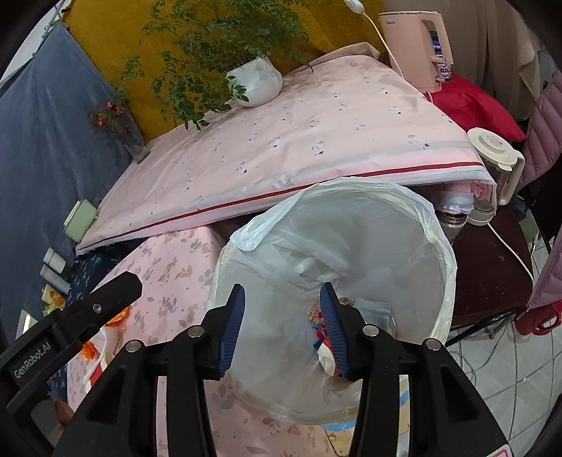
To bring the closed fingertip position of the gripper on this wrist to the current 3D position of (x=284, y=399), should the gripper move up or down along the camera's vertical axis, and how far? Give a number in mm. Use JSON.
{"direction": "down", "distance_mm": 99}

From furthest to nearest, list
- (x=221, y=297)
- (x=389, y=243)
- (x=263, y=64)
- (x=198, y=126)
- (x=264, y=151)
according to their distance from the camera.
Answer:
(x=198, y=126) > (x=263, y=64) > (x=264, y=151) > (x=389, y=243) > (x=221, y=297)

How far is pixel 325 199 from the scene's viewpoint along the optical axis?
0.840 ft

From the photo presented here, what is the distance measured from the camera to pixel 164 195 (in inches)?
15.45

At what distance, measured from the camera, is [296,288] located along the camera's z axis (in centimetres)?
35.3

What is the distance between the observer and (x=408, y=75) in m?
0.377

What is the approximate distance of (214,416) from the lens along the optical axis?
15.3 cm

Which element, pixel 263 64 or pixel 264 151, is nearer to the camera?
pixel 264 151

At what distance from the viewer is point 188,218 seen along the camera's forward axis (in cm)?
33.9

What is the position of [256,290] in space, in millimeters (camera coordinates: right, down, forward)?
(-35, 74, 289)

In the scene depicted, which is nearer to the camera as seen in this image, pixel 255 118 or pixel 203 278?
pixel 203 278

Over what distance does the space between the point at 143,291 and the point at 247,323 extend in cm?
21.1

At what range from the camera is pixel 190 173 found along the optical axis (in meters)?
0.429

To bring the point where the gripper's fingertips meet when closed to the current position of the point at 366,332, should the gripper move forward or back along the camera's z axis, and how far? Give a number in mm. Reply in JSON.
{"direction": "back", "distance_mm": 55}

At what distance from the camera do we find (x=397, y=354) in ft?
0.199

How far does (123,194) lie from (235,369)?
80.1 cm

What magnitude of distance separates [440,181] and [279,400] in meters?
0.274

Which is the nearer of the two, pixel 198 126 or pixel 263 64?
pixel 263 64

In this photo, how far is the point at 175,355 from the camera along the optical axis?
61mm

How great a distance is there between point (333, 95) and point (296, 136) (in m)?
0.185

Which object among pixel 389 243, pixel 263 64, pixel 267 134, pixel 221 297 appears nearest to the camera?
pixel 221 297

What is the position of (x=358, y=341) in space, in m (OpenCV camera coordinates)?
(0.029, 0.041, 0.074)

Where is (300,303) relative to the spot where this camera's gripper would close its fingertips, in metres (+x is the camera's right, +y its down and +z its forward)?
(0.030, 0.082, 0.244)

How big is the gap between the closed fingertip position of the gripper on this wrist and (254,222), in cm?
15.1

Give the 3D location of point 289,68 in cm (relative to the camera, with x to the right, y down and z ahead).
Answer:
(2.7, -62.9, 63.7)

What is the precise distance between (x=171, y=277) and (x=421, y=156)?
1.234 ft

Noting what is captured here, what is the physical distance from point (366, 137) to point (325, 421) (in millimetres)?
315
